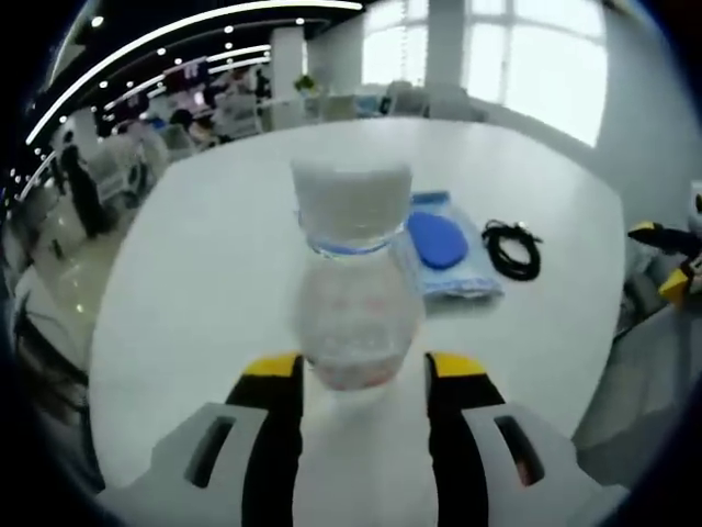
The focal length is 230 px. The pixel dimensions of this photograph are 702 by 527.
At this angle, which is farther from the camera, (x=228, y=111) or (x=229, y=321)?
(x=228, y=111)

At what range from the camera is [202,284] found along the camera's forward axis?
24.4 centimetres

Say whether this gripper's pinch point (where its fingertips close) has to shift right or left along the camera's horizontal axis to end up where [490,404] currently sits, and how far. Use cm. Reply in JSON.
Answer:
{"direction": "right", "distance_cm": 4.6}

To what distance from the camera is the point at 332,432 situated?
0.141 metres

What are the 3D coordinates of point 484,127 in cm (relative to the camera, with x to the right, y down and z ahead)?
(82.5, -86.5, 123.0)

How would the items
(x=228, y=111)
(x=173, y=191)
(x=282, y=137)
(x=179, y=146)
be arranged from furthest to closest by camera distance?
(x=228, y=111)
(x=179, y=146)
(x=282, y=137)
(x=173, y=191)

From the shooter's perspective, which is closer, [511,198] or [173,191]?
[511,198]

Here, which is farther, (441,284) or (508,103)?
(508,103)

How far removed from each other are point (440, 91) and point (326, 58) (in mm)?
4644

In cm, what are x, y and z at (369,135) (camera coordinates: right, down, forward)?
(2.9, -42.4, 73.8)

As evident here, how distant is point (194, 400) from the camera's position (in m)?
0.142

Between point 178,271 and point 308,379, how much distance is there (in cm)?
24.6

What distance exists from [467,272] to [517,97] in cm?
261.8

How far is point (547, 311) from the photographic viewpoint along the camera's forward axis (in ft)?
0.712

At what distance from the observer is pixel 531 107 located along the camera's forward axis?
4.935 feet

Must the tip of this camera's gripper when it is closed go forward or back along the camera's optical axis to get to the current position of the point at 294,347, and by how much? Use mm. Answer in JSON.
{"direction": "forward", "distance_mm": 72}

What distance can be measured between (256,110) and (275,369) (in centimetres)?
307.0

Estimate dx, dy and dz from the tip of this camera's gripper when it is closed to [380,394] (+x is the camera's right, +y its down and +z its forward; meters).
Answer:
(0.018, 0.061, 0.041)

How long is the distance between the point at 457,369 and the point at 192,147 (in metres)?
2.402

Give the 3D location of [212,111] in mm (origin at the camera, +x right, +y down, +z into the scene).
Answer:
(-1860, -1823, 2055)

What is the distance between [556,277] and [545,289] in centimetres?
4.6

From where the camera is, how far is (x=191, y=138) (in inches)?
58.76

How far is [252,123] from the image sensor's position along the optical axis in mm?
2320

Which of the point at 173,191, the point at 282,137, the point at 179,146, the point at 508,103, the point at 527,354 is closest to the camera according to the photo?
the point at 527,354

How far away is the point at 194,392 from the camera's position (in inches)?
5.81

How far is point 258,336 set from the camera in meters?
0.201

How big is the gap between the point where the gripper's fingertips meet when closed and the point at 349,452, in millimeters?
95
